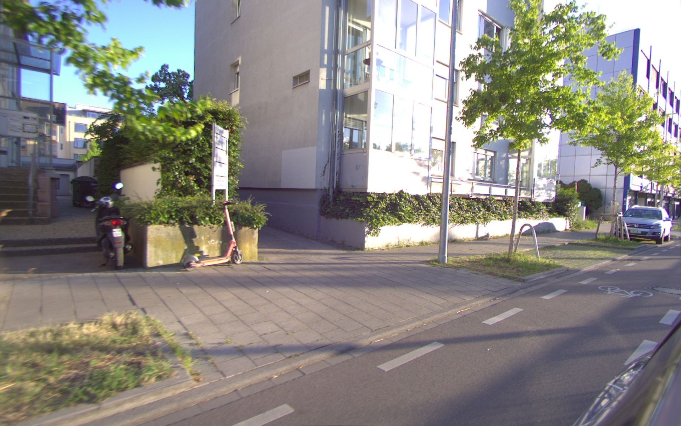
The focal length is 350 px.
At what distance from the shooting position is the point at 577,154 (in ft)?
122

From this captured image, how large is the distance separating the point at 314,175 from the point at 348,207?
1.56 metres

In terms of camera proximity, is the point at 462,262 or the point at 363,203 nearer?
the point at 462,262

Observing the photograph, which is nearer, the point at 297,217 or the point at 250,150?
the point at 297,217

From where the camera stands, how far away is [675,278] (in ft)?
25.1

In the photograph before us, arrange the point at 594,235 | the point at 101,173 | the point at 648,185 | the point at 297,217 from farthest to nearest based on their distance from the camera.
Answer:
the point at 648,185, the point at 594,235, the point at 101,173, the point at 297,217

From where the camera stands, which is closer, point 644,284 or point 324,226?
point 644,284

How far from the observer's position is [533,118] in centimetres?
740

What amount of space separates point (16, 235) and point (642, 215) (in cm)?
2318

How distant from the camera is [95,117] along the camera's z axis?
11.6m

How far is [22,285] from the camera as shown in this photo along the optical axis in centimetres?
483

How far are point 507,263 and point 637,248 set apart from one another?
28.9ft

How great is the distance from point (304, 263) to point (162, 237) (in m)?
2.67

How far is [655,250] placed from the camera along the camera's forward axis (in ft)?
42.7

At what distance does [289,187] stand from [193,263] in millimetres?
6286

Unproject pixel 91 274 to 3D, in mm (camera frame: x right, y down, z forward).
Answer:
(-3796, 982, 5468)

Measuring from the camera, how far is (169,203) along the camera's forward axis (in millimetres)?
6300

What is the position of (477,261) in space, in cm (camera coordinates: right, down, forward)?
(329, 117, 820)

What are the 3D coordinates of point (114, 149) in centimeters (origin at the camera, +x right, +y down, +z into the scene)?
(-799, -204, 1269)

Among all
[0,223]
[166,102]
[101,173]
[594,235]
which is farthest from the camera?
[594,235]

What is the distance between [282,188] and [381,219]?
4.43 metres

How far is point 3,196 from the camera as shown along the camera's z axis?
892cm

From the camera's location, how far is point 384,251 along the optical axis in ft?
29.4
